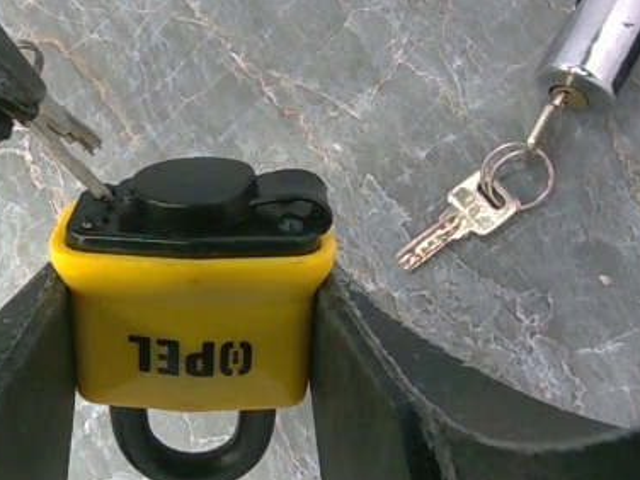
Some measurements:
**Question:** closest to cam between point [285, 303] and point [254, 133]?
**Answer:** Closer: point [285, 303]

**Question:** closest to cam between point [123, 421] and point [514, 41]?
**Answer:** Closer: point [123, 421]

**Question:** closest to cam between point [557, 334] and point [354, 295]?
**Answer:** Closer: point [354, 295]

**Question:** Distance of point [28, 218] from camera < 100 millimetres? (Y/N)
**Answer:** N

